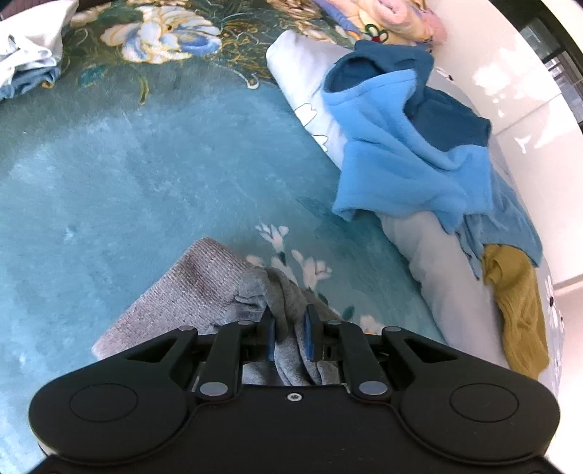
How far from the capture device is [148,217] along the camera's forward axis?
0.707ft

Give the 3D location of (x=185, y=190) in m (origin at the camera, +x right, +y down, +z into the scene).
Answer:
(-0.106, -0.051, 0.243)

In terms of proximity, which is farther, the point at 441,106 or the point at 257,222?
the point at 441,106

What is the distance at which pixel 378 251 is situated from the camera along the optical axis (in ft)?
1.116

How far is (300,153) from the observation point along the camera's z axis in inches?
13.11

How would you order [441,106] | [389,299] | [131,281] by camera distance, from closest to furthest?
1. [131,281]
2. [389,299]
3. [441,106]

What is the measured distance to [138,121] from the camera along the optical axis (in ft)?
0.778

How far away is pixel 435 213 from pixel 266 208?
21.6 cm

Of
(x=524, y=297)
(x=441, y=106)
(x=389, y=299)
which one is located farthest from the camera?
(x=441, y=106)

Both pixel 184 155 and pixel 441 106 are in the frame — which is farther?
pixel 441 106

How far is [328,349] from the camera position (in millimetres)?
102

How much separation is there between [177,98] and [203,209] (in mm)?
154

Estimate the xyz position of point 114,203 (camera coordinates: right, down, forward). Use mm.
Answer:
(-162, -35, 202)

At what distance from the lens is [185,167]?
0.250 meters

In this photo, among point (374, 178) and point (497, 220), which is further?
point (497, 220)

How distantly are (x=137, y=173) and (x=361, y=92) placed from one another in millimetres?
243

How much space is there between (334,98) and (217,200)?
161 millimetres

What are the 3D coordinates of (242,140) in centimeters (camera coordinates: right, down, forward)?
(-6.3, -11.9, 29.6)

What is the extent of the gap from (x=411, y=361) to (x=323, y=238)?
0.239 meters

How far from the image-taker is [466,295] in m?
0.335

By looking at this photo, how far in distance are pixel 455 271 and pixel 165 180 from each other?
14.58 inches

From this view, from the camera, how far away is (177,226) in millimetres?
228

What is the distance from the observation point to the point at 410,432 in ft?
0.142
